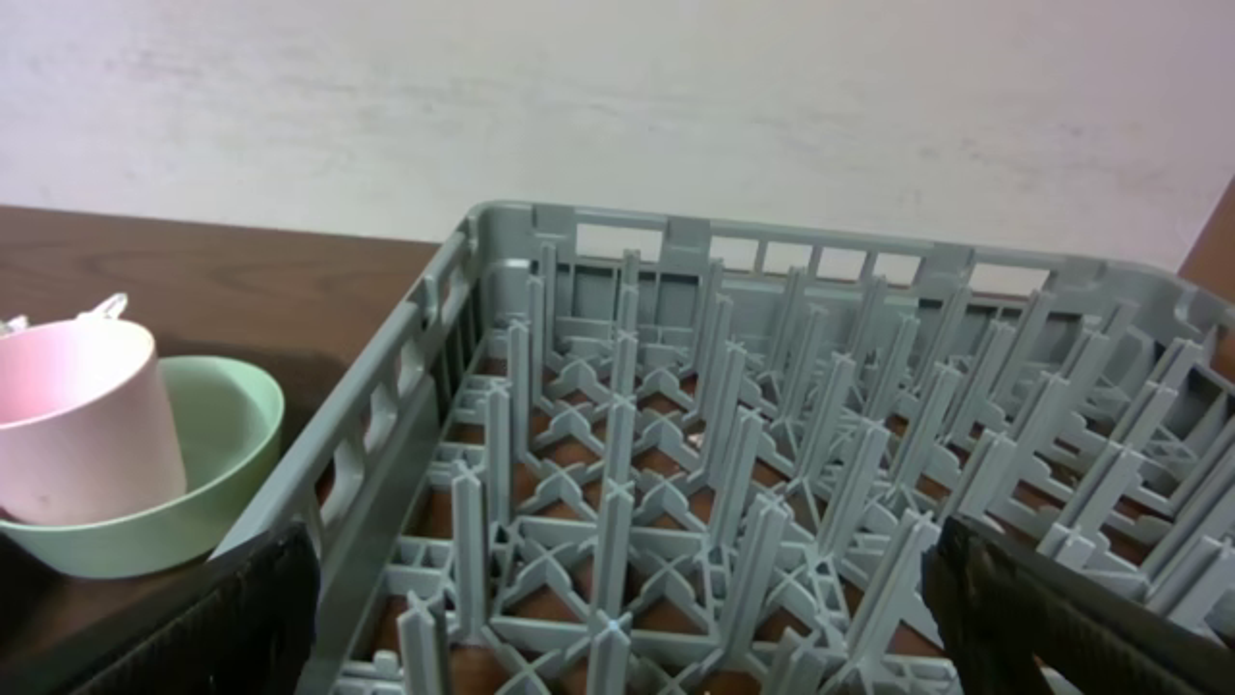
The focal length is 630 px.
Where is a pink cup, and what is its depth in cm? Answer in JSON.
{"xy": [91, 466], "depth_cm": 24.1}
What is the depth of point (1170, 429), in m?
0.403
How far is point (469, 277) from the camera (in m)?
0.408
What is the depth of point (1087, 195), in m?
0.566
